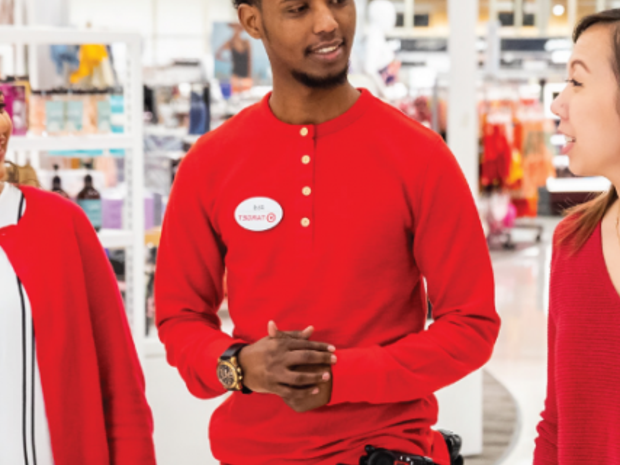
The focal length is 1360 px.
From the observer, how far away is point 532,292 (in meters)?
9.98

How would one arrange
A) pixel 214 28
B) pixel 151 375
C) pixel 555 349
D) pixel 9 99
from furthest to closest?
1. pixel 214 28
2. pixel 151 375
3. pixel 9 99
4. pixel 555 349

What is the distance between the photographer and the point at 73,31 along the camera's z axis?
14.4 feet

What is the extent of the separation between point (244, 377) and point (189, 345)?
13 centimetres

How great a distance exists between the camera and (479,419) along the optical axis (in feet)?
18.2

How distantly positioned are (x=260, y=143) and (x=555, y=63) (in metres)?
12.9

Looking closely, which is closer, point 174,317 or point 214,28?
point 174,317

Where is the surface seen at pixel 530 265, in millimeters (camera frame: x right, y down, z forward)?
(1853, 274, 11418)

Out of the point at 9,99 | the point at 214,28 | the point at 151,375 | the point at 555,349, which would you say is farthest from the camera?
the point at 214,28

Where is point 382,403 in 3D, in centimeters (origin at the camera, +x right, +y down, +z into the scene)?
(10, 23, 184)

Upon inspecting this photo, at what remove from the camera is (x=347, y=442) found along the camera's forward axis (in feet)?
6.10

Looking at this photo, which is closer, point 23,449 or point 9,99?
point 23,449

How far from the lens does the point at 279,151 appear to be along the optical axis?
1893 millimetres

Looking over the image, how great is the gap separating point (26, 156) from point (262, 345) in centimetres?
346

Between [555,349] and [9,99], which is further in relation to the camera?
[9,99]

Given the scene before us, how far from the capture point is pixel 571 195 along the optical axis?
1297cm

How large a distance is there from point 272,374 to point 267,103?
426mm

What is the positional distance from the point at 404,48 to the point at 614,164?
46.0ft

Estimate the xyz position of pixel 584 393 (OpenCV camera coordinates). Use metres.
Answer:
(0.32, 0.19, 1.60)

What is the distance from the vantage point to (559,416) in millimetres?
1652

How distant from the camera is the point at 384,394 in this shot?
5.84 feet

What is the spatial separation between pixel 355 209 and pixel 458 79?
11.7 ft

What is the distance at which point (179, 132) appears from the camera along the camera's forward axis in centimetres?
722
